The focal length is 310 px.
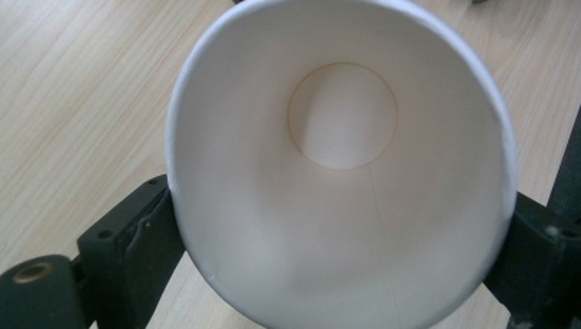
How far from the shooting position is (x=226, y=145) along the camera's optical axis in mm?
97

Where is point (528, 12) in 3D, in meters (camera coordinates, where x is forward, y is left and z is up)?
(0.252, -0.193, 0.124)

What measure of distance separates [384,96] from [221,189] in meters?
0.08

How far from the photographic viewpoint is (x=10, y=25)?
23.0 centimetres

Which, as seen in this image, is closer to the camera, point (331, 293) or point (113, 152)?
point (331, 293)

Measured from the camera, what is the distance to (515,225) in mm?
68

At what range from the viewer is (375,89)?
5.29 inches

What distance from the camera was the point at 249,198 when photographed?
0.337ft

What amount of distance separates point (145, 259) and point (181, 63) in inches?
7.61

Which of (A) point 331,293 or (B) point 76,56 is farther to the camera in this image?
(B) point 76,56

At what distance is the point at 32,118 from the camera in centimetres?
21.5

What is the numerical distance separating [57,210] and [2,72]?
4.45 inches

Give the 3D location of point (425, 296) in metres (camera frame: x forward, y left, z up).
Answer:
(0.080, -0.035, -0.034)

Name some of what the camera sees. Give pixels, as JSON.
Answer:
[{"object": "matt white paper cup", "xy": [342, 180]}]

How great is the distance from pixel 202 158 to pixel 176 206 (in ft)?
0.05

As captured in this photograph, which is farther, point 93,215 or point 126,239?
point 93,215

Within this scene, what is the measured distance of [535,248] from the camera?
0.207 feet

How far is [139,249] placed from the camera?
0.07 m
